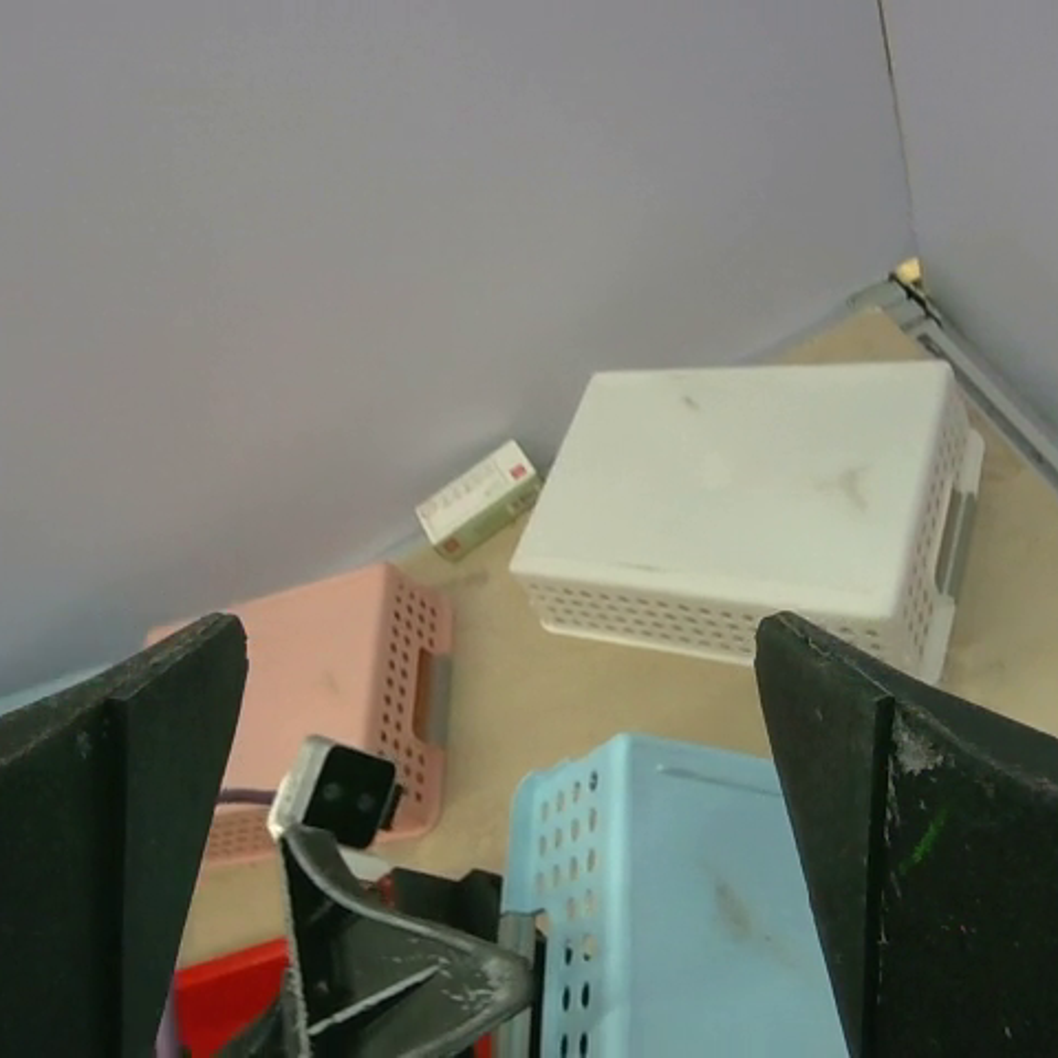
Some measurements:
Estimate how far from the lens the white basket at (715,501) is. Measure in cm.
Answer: Roughly 57.4 centimeters
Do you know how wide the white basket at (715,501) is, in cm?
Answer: Roughly 28.5 centimeters
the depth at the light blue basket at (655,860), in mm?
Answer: Roughly 291 millimeters
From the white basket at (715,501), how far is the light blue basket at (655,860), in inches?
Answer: Roughly 12.8 inches
